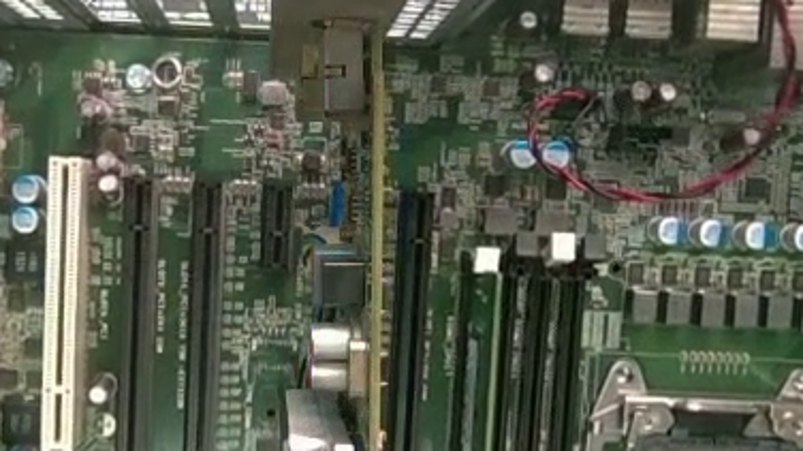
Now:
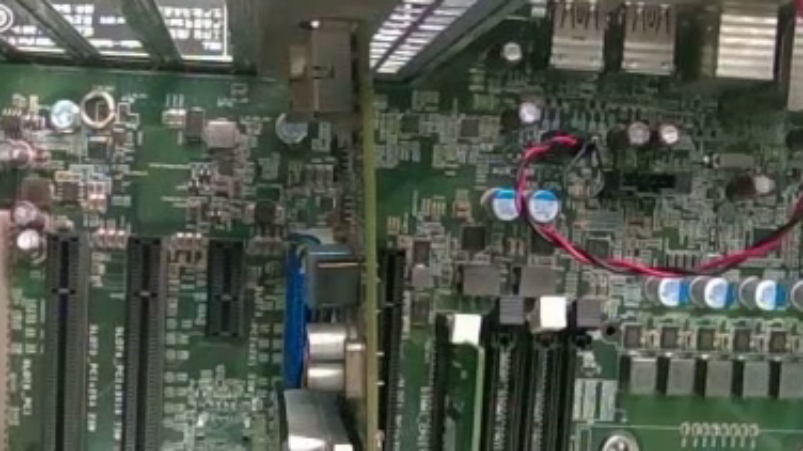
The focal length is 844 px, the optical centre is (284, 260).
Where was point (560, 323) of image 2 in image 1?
[570, 256]
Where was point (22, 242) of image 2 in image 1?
[103, 186]
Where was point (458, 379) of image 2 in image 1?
[479, 304]
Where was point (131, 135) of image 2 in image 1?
[195, 95]
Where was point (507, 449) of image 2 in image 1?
[523, 372]
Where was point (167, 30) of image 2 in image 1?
[232, 2]
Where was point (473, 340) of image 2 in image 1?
[493, 269]
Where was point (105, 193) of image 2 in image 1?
[173, 145]
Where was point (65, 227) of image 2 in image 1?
[138, 174]
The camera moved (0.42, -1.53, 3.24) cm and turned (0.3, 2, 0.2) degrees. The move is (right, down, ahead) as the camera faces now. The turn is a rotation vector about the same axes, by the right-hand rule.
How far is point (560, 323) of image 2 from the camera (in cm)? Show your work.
Match in image 1: (570, 256)
Lens distortion: small
With the camera's turn undone = (570, 256) rotated by (-0.3, -2, -0.2) degrees = (538, 260)
Disparity in y = 260 - 323 = -63 px
Pixels from centre = 260 - 260 = 0 px
Depth = (focal length * move down - pixels from centre * move ahead) / disparity = (844 * (-1.53) - 0 * 3.24) / (-63) = (-1291.32 - 0) / (-63) = -1291.32 / (-63) = 20.5 cm
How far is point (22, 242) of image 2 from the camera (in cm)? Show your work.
Match in image 1: (103, 186)
Lens distortion: small
With the camera's turn undone = (103, 186) rotated by (-0.3, -2, -0.2) degrees = (72, 191)
Disparity in y = 191 - 242 = -51 px
Pixels from centre = 191 - 260 = -69 px
Depth = (focal length * move down - pixels from centre * move ahead) / disparity = (844 * (-1.53) - (-69) * 3.24) / (-51) = (-1291.32 - (-223.56)) / (-51) = -1067.76 / (-51) = 20.9 cm
